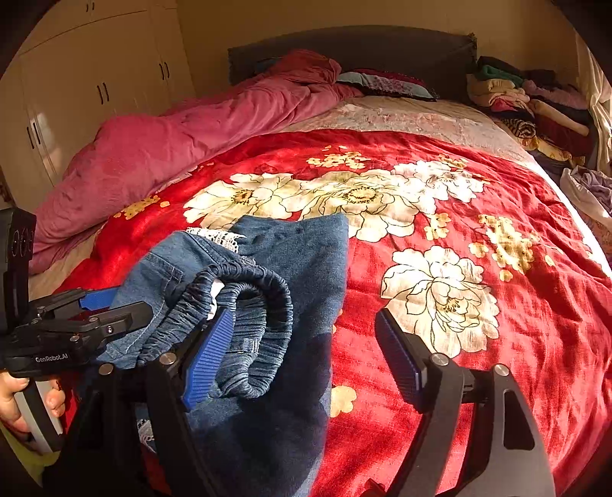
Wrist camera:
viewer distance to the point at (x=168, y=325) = 123 millimetres.
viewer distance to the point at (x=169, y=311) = 160 millimetres.
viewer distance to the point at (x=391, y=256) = 201 millimetres.
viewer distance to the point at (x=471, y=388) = 52 millimetres.
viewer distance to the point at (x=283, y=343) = 132 millimetres.
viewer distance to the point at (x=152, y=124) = 388 millimetres.
